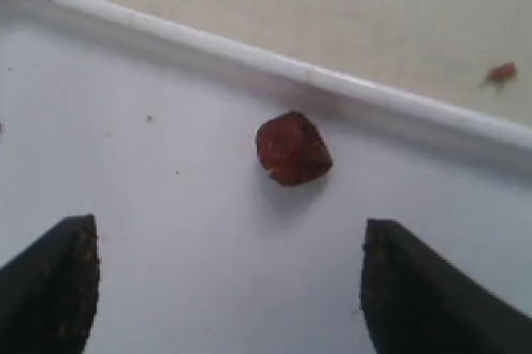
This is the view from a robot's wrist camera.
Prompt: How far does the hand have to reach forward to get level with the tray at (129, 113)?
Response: 9.9 centimetres

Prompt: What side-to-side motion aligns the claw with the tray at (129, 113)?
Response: left: 4.2 centimetres

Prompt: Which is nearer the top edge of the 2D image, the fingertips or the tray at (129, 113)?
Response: the tray at (129, 113)

